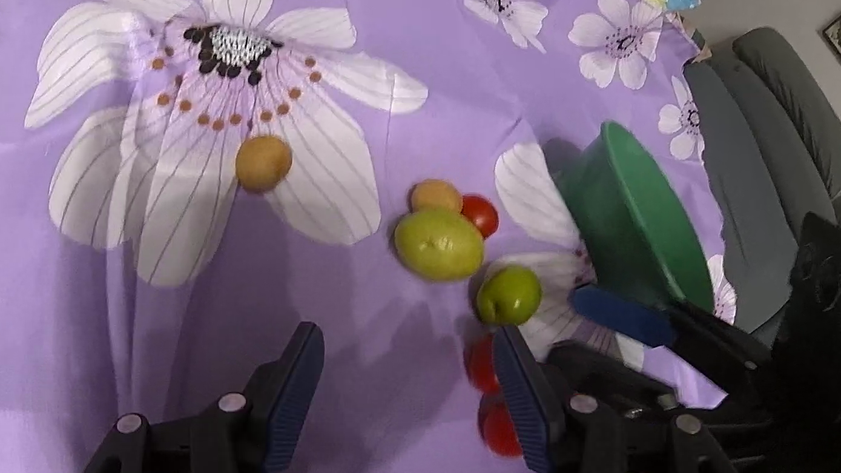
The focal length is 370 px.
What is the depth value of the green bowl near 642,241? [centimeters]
21.1 centimeters

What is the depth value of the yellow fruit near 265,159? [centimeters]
14.8 centimeters

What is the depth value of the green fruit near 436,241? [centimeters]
17.4 centimeters

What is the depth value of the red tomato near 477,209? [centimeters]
21.3 centimeters

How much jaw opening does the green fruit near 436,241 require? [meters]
0.045 meters

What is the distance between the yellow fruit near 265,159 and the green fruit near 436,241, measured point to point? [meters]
0.086 meters

